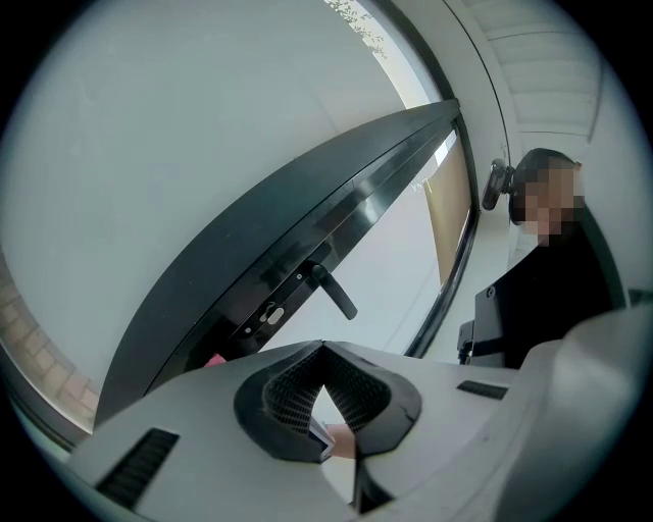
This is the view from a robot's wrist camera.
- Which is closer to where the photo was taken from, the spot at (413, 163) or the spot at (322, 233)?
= spot at (322, 233)
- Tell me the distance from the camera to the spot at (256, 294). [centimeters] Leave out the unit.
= 17.1
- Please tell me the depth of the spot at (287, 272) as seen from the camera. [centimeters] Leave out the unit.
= 19.6
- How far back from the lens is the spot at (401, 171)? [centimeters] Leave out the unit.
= 30.5
